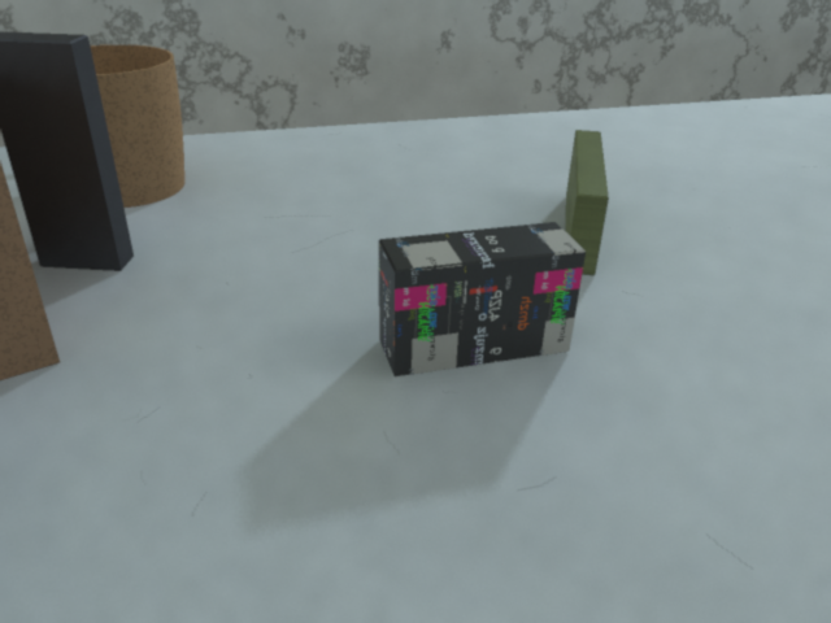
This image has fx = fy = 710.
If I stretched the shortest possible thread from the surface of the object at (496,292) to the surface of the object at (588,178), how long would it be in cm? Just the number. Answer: 4.7
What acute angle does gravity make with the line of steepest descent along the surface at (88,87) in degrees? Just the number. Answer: 0
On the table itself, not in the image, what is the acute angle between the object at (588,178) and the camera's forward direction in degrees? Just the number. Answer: 10
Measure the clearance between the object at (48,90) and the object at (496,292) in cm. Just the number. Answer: 14.2
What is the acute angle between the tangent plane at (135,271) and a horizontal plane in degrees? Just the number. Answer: 0
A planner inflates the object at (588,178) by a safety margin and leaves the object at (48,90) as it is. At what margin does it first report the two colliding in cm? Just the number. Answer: 22.1
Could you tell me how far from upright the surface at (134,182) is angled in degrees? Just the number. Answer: 6
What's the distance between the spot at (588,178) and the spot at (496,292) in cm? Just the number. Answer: 11.5
